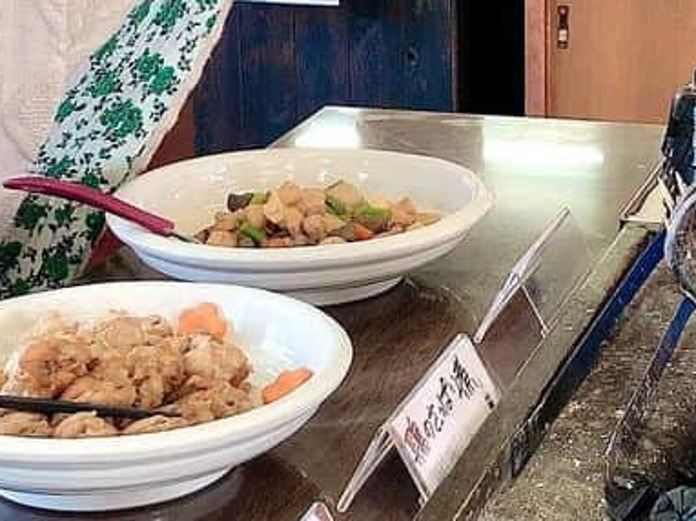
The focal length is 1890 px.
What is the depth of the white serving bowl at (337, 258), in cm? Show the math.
Endpoints: (114, 227), (475, 227)
Real size ~ 35.7 cm
Size in the image = 475 - 114 = 361 px
Depth = focal length * real size / size in the image = 1890 * 35.7 / 361 = 186.9 cm
